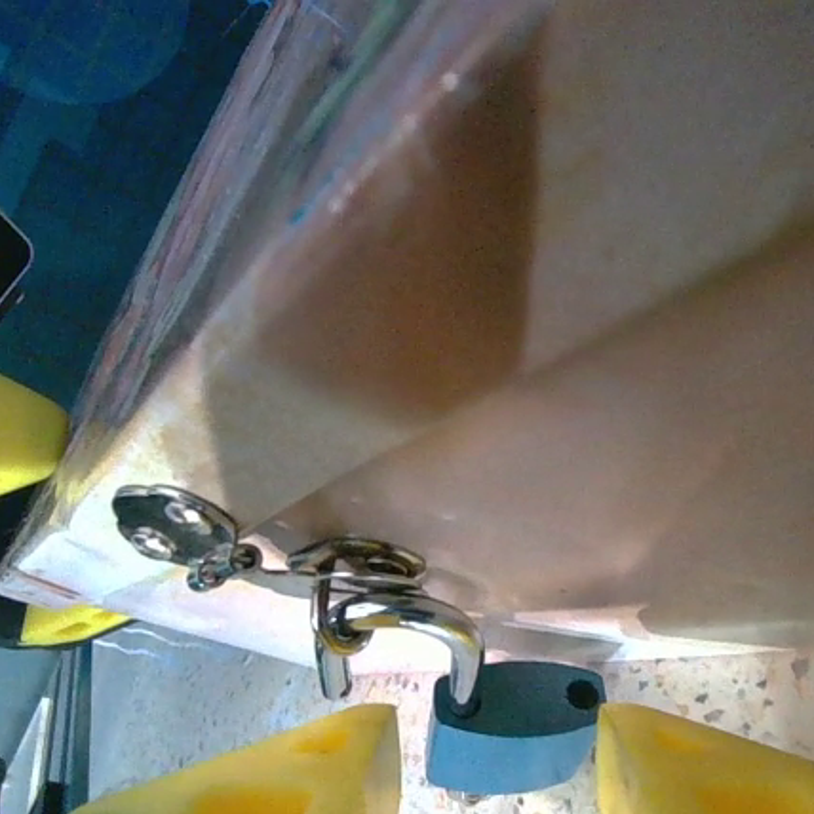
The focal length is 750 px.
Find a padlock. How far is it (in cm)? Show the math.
Pixel: (527, 731)
Endpoints: (515, 662), (515, 792)
Apparent size = 792 - 662 = 130 px
Actual size ≈ 2.0 cm
Distance = focal length · actual size / apparent size = 750 · 2.0 / 130 = 11.5 cm
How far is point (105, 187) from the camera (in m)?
0.572
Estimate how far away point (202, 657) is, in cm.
31.4
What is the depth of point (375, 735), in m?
0.080
